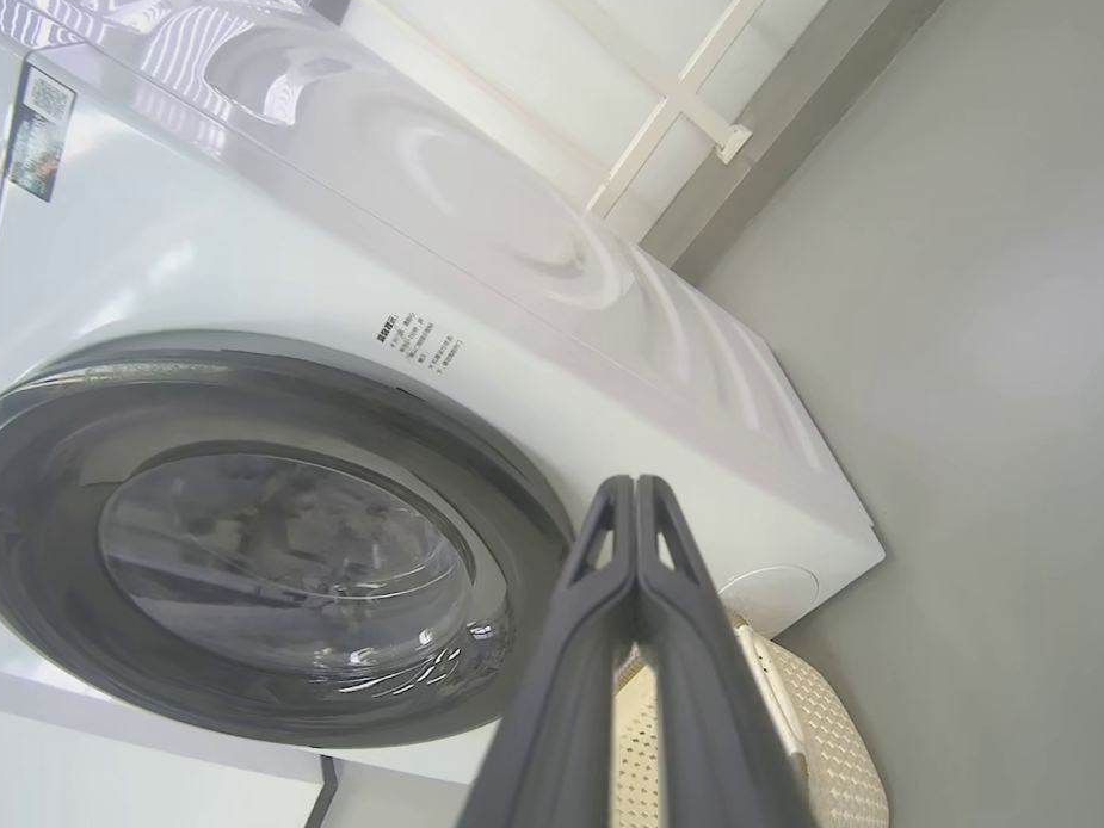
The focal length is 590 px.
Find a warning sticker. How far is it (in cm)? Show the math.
Pixel: (409, 334)
Edge pixels: (386, 320), (453, 360)
Apparent span = √((453 − 386)² + (360 − 320)²) = 78 px
Real span ≈ 4.5 cm
Depth = focal length × real span / apparent span = 590 × 4.5 / 78 = 34.0 cm
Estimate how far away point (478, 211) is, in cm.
46.7
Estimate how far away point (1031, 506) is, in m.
0.459
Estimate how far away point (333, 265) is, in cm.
32.6
